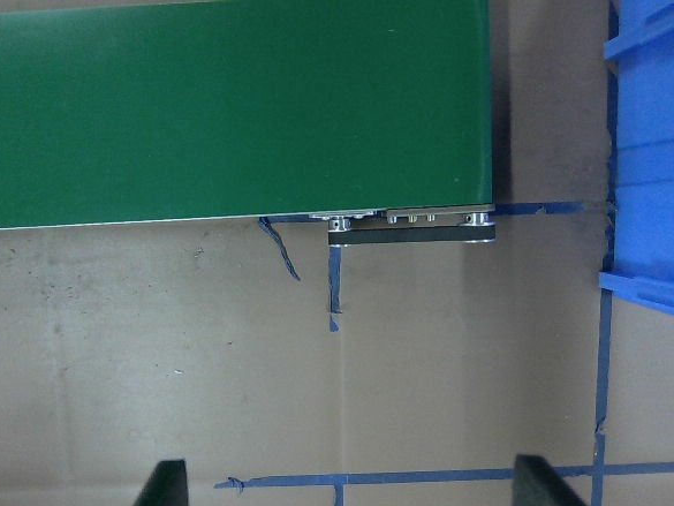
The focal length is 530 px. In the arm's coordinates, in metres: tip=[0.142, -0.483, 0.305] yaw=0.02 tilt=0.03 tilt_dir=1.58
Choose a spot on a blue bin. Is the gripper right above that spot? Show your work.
Blue bin: pixel (642, 276)
Going straight down, the gripper lands at: (322, 322)
Gap right in the picture: about 0.246 m
Gap up in the picture: about 0.040 m
Picture right, in the arm's axes = (cos(yaw), sin(yaw)) = (cos(0.02), sin(0.02)) = (1.000, 0.020)
Picture up, in the arm's axes = (-sin(yaw), cos(yaw)) = (-0.020, 1.000)
Move = gap right * picture right + gap up * picture up = 0.246 * (1.000, 0.020) + 0.040 * (-0.020, 1.000) = (0.245, 0.045) m
New position = tip + move = (0.142, -0.483) + (0.245, 0.045) = (0.387, -0.438) m
Distance to move = sqrt(0.245^2 + 0.045^2) = 0.249 m
Lined up (within 0.02 m)? 0.249 >= 0.02, so no
